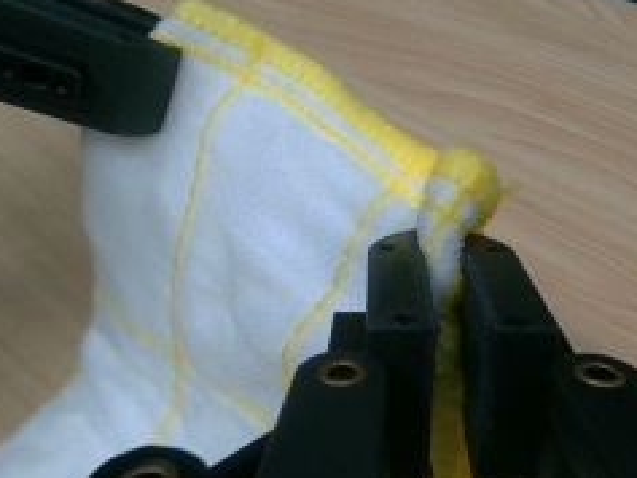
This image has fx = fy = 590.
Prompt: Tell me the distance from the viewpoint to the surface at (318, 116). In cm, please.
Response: About 11 centimeters

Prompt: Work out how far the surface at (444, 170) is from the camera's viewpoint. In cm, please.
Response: About 10 centimeters

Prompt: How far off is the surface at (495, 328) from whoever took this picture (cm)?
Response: About 7 centimeters

